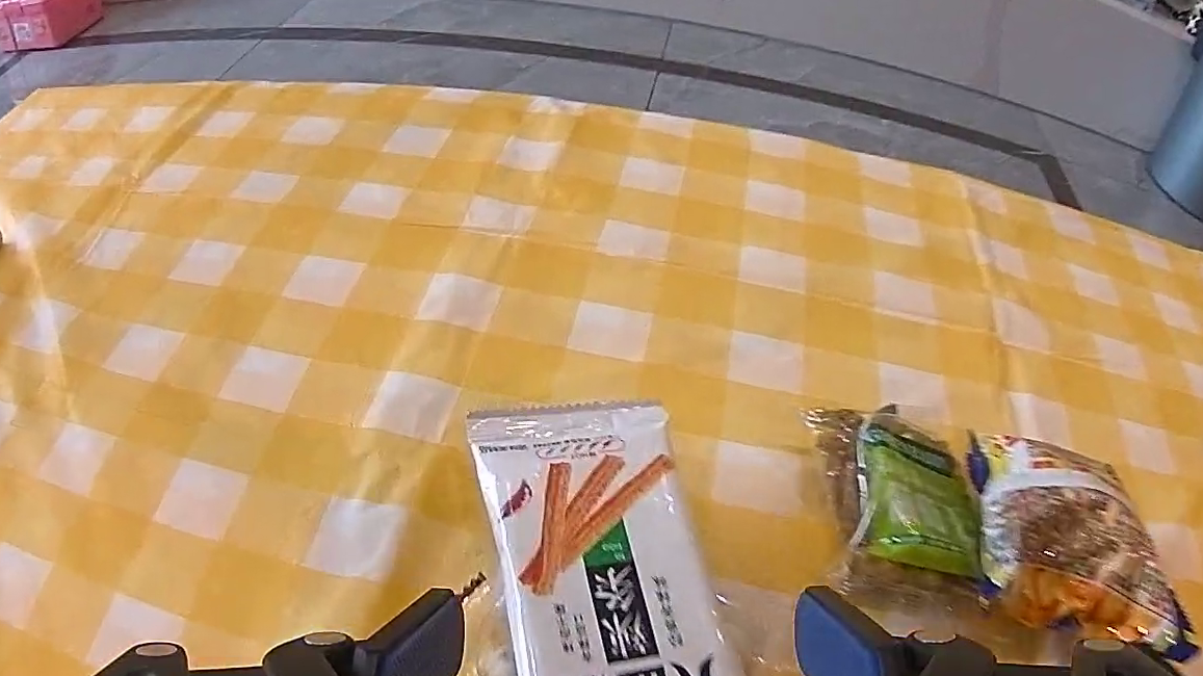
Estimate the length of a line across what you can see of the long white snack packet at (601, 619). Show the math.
True span ≈ 5.5 cm
Edge pixels: (512, 637), (715, 598)
Apparent span = √((715 - 512)² + (637 - 598)²) = 207 px
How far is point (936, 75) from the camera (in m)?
1.376
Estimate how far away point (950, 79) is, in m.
1.376
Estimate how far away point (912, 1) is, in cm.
126.8
